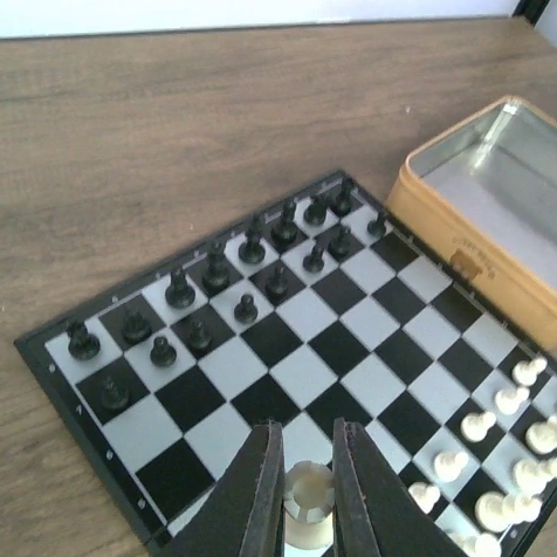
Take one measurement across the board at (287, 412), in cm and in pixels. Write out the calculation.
Actual span ≈ 28.0 cm
Endpoints: (118, 504), (489, 304)
Span in the image = √((489 - 118)² + (504 - 304)²) = 421 px
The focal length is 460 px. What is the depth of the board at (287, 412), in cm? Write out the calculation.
Distance = focal length × actual span / span in the image = 460 × 28.0 / 421 = 30.6 cm
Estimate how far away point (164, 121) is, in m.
0.421
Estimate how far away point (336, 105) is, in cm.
47.7
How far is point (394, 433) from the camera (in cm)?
28.1
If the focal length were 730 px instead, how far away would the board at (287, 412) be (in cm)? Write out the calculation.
Distance = focal length × actual span / span in the image = 730 × 28.0 / 421 = 48.6 cm
